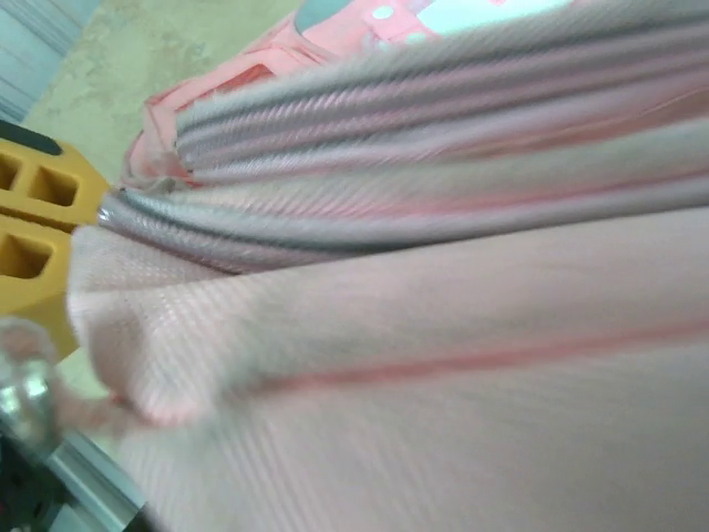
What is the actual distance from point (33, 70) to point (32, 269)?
2.019ft

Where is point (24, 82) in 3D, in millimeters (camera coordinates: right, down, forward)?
(-422, -233, 558)

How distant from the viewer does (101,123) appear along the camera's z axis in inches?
18.22

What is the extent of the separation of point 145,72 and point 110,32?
0.112m

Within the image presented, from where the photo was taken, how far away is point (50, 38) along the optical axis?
567 millimetres

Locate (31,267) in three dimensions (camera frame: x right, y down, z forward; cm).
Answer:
(-8.1, 0.1, 10.9)

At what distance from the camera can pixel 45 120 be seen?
50.5cm

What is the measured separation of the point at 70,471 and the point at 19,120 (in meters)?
0.469

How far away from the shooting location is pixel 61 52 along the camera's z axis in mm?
580

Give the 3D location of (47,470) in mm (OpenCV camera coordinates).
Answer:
(-235, 160, 334)

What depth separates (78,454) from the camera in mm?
334

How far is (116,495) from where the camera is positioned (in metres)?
0.311

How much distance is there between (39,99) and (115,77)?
0.124m

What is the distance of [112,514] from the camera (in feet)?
1.005

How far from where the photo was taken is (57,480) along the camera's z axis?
0.331m

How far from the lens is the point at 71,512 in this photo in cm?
31.9
